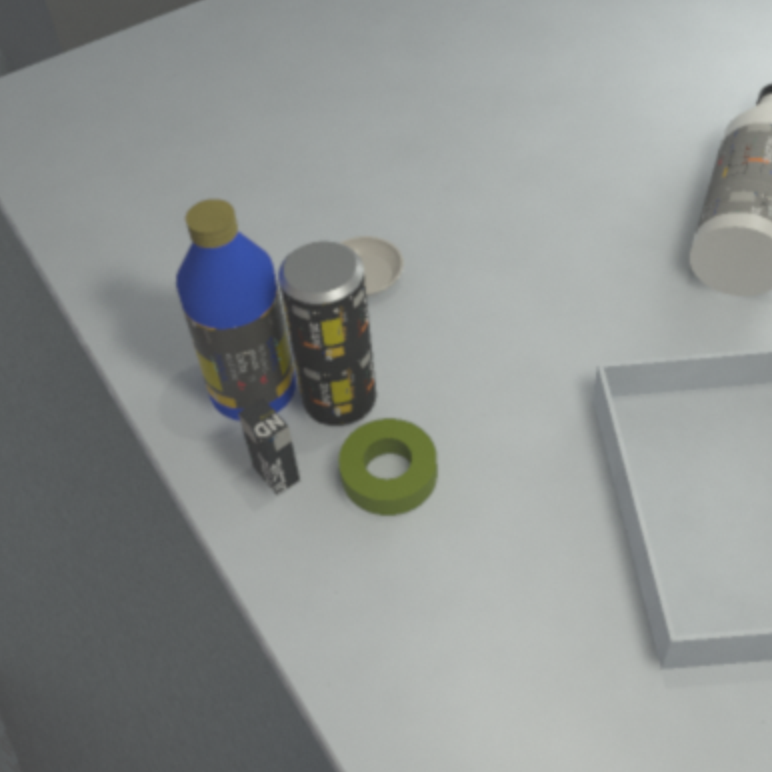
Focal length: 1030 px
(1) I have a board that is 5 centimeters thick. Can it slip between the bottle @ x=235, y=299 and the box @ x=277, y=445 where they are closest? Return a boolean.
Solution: false
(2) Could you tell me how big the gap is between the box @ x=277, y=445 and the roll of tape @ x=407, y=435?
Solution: about 3 centimeters
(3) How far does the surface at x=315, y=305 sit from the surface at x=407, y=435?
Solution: about 12 centimeters
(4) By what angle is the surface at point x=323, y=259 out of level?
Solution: about 0 degrees
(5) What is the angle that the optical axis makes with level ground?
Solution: about 52 degrees
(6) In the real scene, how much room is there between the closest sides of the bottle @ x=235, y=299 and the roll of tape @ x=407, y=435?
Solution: about 6 centimeters
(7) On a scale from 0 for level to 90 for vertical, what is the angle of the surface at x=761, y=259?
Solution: about 90 degrees
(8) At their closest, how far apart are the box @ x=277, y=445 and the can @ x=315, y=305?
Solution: about 3 centimeters
